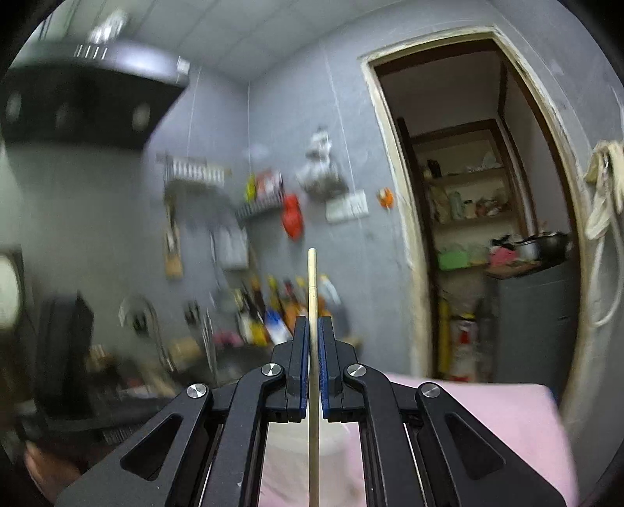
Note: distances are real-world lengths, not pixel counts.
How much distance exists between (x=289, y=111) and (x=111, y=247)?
1.038m

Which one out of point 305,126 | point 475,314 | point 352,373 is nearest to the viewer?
point 352,373

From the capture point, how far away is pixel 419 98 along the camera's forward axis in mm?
1616

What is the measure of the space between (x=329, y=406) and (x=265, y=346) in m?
0.899

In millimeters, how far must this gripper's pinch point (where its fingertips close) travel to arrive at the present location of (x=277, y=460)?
178

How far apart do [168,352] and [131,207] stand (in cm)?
55.6

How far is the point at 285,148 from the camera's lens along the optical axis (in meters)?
1.088

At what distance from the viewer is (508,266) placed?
0.969 metres

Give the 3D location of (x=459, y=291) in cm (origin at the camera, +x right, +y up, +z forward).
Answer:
(126.9, -26.6, 173.7)

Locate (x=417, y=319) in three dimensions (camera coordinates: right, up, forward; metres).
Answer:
(0.384, -0.209, 0.775)

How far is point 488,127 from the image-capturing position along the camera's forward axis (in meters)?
1.392

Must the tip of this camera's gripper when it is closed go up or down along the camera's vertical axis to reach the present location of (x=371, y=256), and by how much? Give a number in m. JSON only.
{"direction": "up", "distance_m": 0.050}

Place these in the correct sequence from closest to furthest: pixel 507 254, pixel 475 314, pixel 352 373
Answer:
1. pixel 352 373
2. pixel 507 254
3. pixel 475 314

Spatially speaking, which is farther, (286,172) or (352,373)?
(286,172)

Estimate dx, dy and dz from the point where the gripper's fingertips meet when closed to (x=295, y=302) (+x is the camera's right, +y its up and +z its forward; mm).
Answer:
(-59, -144, 893)

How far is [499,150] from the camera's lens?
4.481 ft

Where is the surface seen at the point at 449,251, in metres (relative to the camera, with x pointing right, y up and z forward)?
(1.136, 0.071, 1.710)

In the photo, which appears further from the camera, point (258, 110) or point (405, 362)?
point (258, 110)

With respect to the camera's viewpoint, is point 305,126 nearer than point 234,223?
Yes

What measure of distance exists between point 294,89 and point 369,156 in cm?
63.3

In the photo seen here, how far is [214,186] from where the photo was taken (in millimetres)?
973

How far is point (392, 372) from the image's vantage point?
2.685 ft

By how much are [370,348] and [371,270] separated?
12.03 inches

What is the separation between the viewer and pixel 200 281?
0.940 m

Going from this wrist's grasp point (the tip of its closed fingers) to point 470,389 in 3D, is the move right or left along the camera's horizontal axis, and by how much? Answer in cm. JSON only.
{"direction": "right", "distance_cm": 31.7}

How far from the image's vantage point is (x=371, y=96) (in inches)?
32.25

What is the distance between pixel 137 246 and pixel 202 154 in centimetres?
55.0
